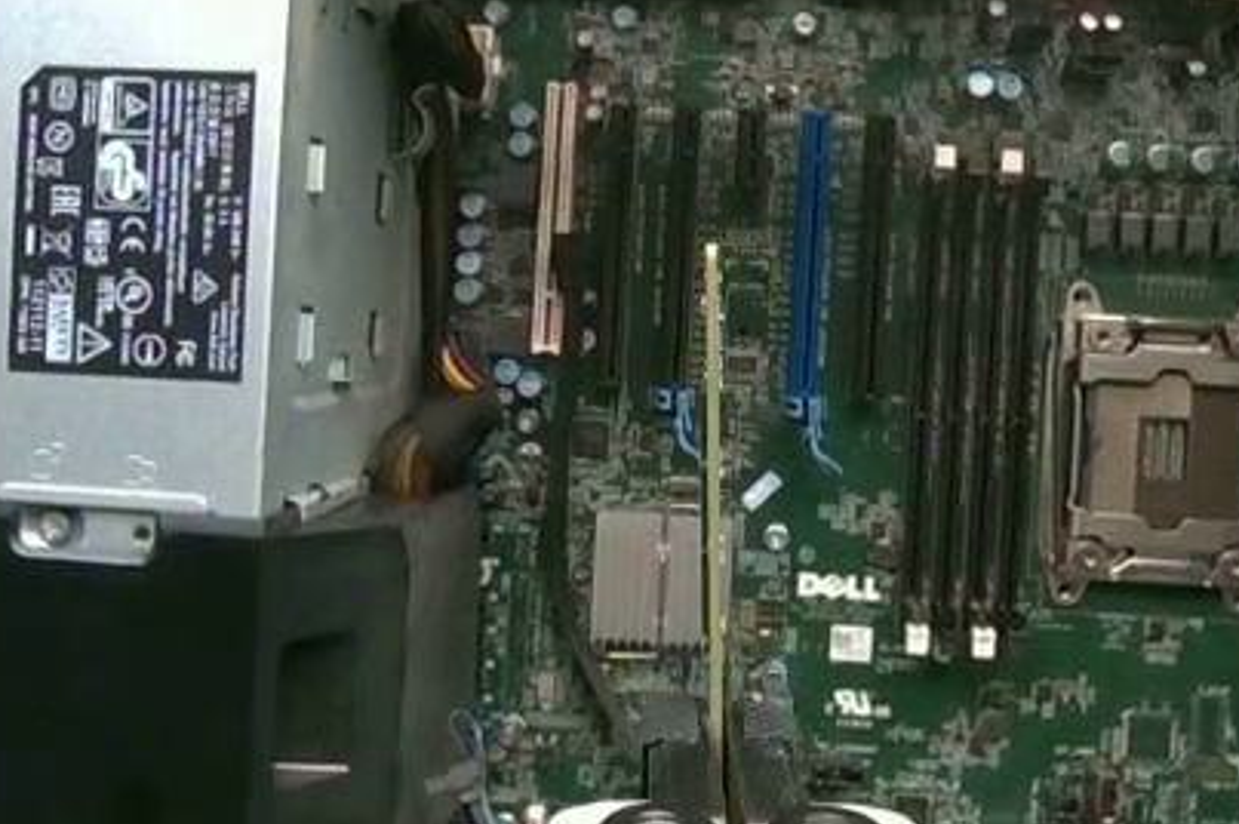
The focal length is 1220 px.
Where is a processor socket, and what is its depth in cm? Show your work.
Position in the image: (1169, 407)
Endpoints: (1162, 582), (1172, 321)
Size in the image = √((1172 - 1162)² + (582 - 321)²) = 261 px
Physical size ≈ 8.3 cm
Distance = focal length · physical size / size in the image = 1220 · 8.3 / 261 = 38.8 cm
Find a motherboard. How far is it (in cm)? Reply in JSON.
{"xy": [1086, 315], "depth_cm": 38.6}
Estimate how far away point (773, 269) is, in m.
0.392
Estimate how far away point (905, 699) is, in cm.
38.8
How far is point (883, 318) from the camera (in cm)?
38.2
